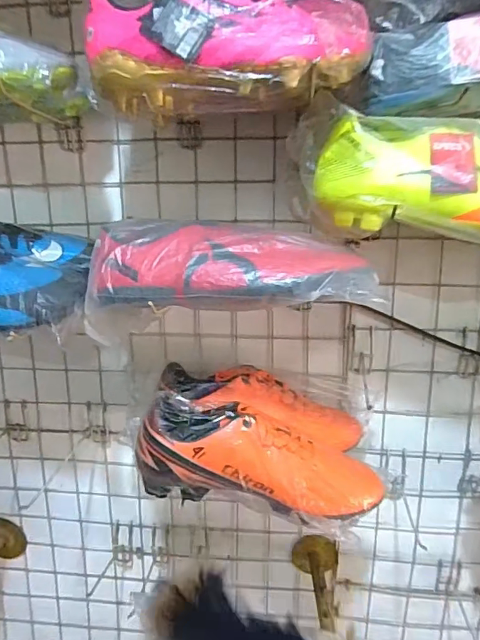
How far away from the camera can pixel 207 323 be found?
0.652 m

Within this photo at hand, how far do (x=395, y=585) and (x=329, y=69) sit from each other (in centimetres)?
72.7

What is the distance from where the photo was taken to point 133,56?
1.307 ft

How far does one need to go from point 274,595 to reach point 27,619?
42.8 cm

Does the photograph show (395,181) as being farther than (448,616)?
No

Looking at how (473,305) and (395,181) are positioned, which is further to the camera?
(473,305)

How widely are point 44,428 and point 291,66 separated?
1.964 feet

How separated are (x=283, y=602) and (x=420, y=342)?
0.469m

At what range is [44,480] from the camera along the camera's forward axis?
0.737 metres

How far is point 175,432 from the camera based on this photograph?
489 millimetres

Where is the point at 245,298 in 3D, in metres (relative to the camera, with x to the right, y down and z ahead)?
(0.005, -0.020, 0.444)

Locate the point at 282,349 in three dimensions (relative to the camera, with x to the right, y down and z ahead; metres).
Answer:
(0.058, 0.041, 0.653)

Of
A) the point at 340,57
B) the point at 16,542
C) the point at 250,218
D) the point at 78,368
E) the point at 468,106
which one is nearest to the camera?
the point at 340,57

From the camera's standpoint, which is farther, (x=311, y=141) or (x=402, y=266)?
(x=402, y=266)

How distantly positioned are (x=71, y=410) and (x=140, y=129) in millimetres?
409

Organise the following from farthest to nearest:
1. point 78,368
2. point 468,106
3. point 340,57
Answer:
1. point 78,368
2. point 468,106
3. point 340,57

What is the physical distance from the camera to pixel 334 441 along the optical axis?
0.583 m

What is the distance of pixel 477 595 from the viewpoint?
73.7 centimetres

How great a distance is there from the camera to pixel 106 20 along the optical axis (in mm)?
401

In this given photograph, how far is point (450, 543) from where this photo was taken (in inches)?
27.98

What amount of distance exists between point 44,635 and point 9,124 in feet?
2.716

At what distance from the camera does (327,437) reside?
0.584 metres

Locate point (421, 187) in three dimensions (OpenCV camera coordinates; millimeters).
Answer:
(158, -116, 414)
